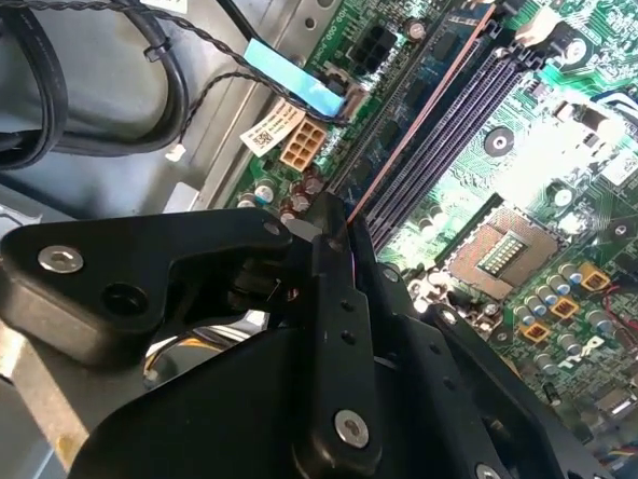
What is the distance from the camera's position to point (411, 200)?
0.176m

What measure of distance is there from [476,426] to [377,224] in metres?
0.114

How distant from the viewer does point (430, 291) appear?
0.201m

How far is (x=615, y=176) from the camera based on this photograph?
0.176 m

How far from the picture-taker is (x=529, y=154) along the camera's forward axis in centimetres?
17.1

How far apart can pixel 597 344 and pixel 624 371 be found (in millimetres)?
29

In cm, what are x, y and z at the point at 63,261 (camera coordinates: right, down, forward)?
(-4.2, 0.4, 6.9)

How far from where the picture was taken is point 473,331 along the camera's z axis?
0.374 ft

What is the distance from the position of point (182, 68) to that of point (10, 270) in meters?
0.128

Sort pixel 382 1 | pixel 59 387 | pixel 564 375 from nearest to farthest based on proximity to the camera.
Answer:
pixel 59 387 < pixel 382 1 < pixel 564 375

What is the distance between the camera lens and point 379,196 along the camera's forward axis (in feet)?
0.571

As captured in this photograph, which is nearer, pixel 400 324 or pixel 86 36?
pixel 400 324

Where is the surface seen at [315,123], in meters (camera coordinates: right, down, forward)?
(-0.001, -0.042, 0.153)

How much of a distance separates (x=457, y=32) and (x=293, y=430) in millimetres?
133

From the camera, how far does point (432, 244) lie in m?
0.192

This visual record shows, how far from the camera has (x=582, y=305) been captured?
0.692 feet

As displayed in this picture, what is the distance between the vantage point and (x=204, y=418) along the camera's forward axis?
0.063m

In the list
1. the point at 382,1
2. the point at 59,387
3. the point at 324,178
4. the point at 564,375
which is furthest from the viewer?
the point at 564,375

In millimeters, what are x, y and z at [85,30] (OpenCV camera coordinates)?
(-89, -80, 161)

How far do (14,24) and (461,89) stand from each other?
0.494 ft

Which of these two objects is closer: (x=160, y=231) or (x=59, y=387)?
(x=59, y=387)

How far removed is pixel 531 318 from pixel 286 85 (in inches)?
6.40

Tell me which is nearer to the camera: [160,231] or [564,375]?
[160,231]
